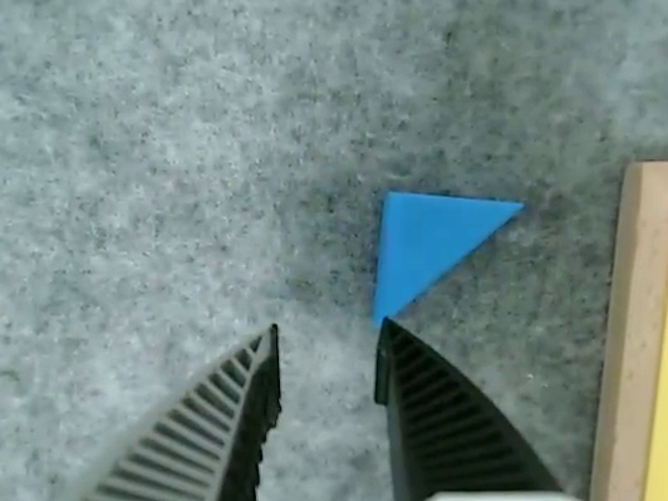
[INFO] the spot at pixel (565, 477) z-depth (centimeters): 15.1
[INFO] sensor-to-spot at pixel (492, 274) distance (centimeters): 14.0
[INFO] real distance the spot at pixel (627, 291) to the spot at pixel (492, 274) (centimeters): 3.1
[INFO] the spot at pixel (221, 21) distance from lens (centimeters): 12.8
